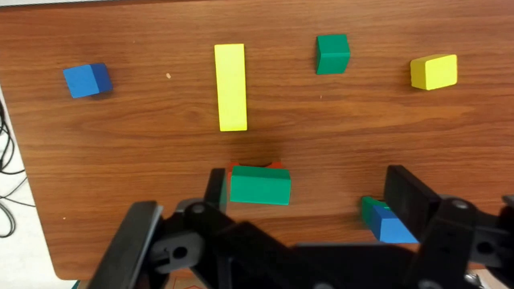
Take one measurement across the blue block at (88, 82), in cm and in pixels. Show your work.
Physical span ≈ 2.9 cm
Opposite edges: (84, 65), (91, 95)
Span in pixels = √((91 − 84)² + (95 − 65)²) = 31 px
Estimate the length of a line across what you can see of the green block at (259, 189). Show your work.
Physical span ≈ 3.7 cm
Opposite edges: (259, 203), (261, 167)
Span in pixels = √((261 − 259)² + (203 − 167)²) = 36 px
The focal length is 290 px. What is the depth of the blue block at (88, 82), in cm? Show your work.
Depth = focal length × physical span ÷ span in pixels = 290 × 2.9 ÷ 31 = 27.1 cm
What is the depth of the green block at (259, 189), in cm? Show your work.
Depth = focal length × physical span ÷ span in pixels = 290 × 3.7 ÷ 36 = 29.8 cm
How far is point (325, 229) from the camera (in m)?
0.377
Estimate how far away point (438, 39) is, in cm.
30.3
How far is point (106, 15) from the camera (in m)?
0.303
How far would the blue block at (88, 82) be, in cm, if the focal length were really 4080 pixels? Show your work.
Depth = focal length × physical span ÷ span in pixels = 4080 × 2.9 ÷ 31 = 381.7 cm
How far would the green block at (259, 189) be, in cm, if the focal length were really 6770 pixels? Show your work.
Depth = focal length × physical span ÷ span in pixels = 6770 × 3.7 ÷ 36 = 695.8 cm
